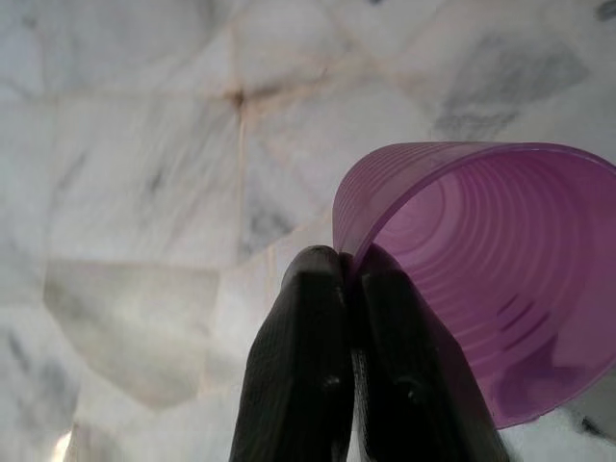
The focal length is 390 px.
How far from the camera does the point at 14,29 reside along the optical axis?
833 mm

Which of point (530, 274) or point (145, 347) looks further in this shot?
point (145, 347)

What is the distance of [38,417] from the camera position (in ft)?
2.553

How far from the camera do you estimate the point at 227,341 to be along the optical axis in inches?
28.59

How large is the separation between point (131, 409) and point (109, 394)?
5.6 centimetres

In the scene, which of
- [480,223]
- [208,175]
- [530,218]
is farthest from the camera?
[208,175]

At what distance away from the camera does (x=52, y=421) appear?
77.4cm

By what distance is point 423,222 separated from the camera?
0.561 ft

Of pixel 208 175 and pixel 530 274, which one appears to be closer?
pixel 530 274

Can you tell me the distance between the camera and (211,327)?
2.406 ft

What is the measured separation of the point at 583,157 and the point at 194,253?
724mm

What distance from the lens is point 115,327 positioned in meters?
0.772

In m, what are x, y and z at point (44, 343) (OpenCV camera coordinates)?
(-0.547, 0.230, 0.792)

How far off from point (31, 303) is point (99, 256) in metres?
0.182

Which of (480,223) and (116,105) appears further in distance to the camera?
(116,105)

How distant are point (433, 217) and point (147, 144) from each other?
745 mm

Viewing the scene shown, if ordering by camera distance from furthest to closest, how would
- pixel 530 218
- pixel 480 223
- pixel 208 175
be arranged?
pixel 208 175
pixel 480 223
pixel 530 218

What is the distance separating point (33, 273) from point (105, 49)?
492mm

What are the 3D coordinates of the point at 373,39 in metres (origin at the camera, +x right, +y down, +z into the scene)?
(0.119, -0.367, 0.748)

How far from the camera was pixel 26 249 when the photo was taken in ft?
2.674

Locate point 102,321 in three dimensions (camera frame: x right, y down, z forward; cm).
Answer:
(-42.1, 18.4, 77.9)

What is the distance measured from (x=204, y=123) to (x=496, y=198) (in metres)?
0.713

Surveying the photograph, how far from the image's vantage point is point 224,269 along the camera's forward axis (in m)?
0.733
